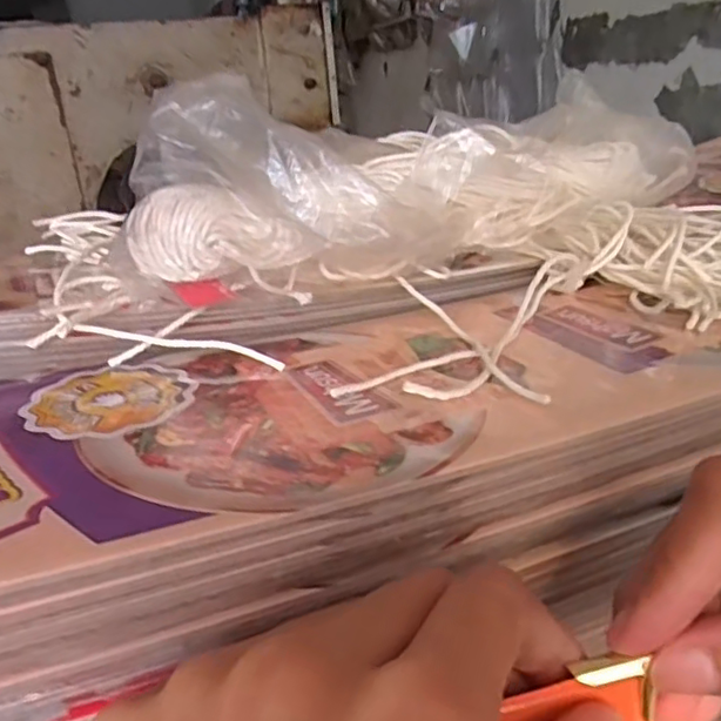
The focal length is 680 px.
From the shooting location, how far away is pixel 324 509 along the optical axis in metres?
0.16

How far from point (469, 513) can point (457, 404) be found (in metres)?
0.04

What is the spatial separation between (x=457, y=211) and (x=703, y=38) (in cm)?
108.3

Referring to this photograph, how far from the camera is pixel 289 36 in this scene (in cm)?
77.5

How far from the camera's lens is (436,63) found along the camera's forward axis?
5.557 ft

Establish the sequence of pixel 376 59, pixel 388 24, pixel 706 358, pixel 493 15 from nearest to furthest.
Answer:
1. pixel 706 358
2. pixel 493 15
3. pixel 388 24
4. pixel 376 59

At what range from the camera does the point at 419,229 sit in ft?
0.97

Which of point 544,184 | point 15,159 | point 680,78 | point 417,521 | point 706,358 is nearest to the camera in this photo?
point 417,521

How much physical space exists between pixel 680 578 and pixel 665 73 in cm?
129.8

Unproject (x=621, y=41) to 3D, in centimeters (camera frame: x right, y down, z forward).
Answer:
(50.1, -61.1, 130.0)

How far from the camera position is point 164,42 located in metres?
0.74

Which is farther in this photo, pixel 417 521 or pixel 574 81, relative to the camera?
pixel 574 81

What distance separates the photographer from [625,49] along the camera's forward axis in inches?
50.92

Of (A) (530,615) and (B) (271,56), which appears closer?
(A) (530,615)

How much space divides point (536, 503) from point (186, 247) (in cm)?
15.0

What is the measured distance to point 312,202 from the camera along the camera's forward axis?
0.23m

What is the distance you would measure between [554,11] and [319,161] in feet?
4.60

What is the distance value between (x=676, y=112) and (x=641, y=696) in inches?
49.46

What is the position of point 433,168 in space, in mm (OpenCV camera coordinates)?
(31, -81, 286)

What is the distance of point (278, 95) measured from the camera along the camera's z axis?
0.80 m

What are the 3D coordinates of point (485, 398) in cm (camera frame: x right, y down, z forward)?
(3.8, 1.2, 20.7)

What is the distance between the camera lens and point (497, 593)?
13.0 centimetres

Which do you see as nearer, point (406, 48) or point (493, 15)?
point (493, 15)
